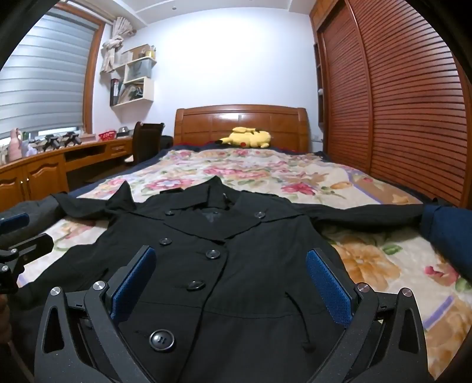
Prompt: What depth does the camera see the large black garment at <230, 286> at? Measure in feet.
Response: It's roughly 0.7 ft from the lens.

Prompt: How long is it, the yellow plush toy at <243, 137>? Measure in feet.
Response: I make the yellow plush toy at <243, 137> about 1.2 ft.

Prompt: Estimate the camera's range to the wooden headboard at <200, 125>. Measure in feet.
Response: About 6.0 ft from the camera.

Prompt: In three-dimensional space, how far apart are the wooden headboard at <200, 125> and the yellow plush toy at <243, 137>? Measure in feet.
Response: Estimated: 1.8 ft.

